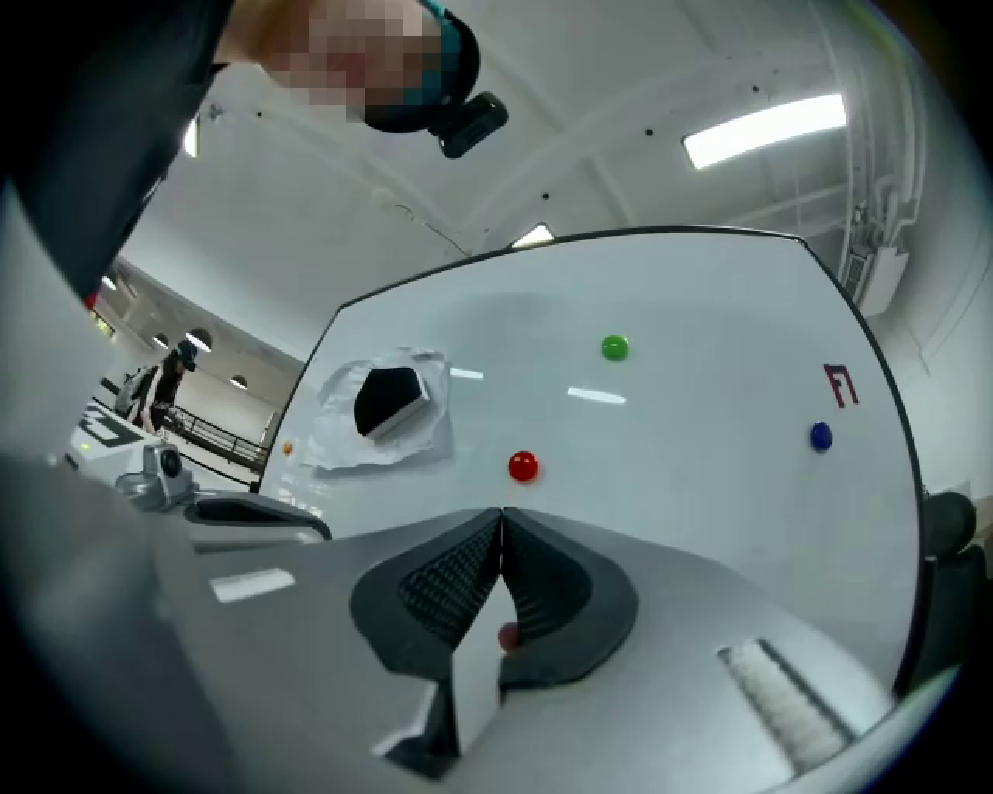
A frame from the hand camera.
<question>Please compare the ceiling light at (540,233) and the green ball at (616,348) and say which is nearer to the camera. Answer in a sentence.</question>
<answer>That's the green ball.</answer>
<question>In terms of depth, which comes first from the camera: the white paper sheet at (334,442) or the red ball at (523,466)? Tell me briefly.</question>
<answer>Going with the red ball.</answer>
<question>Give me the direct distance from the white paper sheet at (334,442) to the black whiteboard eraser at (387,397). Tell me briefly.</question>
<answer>~6.1 in</answer>
